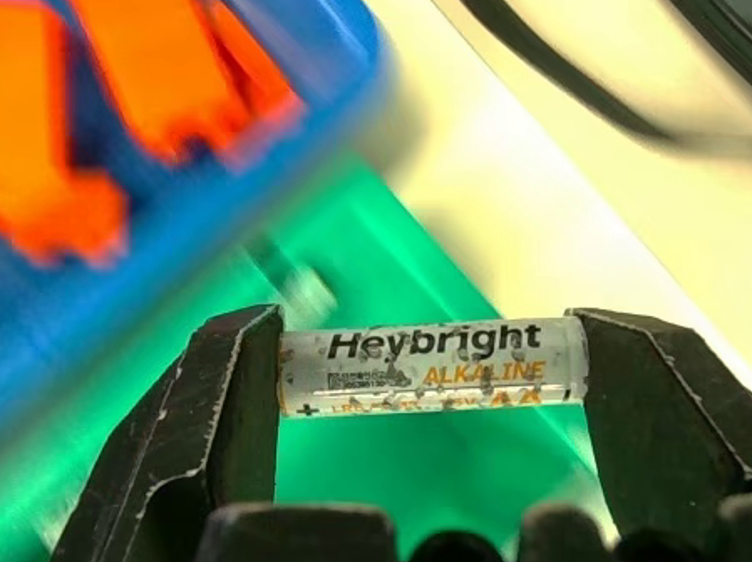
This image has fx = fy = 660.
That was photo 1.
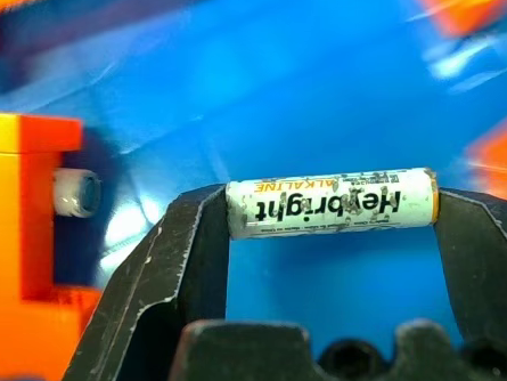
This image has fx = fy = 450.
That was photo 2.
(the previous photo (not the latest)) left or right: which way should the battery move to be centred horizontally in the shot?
Left.
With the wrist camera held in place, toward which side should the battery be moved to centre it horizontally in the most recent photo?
Left.
